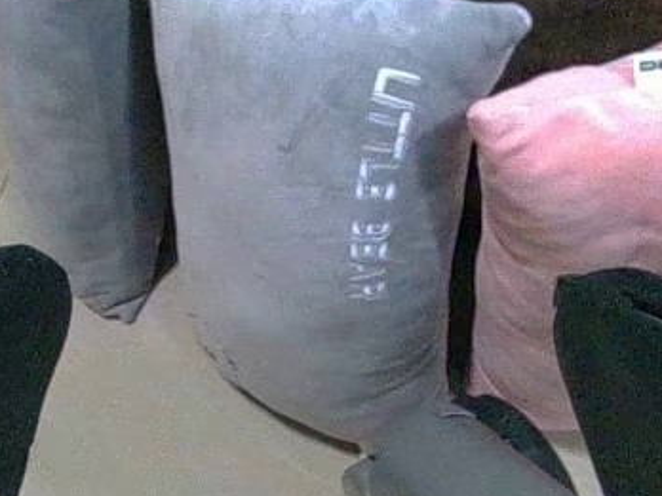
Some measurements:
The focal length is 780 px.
Question: Please tell me the depth of the grey pillows at column 314, row 192 as seen from the camera. (in cm) Leave out the unit.
Answer: 46.4

Question: What depth would a depth sensor at the camera report for pixel column 168, row 8? (in cm) Leave out the unit.
Answer: 49.3

Question: How far is pixel column 489, row 299 to the grey pillows at column 314, row 192? (in cm) Leave out the unit.
Answer: 16.1

